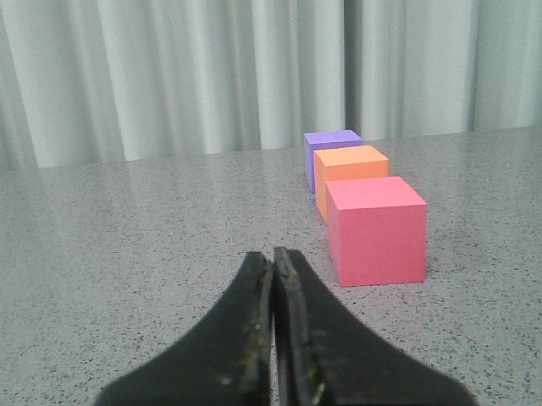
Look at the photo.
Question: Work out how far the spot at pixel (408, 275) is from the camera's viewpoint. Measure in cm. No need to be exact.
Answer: roughly 30 centimetres

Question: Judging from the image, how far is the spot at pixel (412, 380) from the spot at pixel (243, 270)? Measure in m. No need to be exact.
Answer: roughly 0.05 metres

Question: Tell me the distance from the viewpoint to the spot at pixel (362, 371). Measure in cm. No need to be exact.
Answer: roughly 6 centimetres

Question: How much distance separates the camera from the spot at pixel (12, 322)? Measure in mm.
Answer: roughly 290 millimetres

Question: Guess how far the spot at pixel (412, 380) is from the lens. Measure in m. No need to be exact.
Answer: roughly 0.06 metres

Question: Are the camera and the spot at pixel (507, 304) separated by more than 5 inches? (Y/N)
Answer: Y

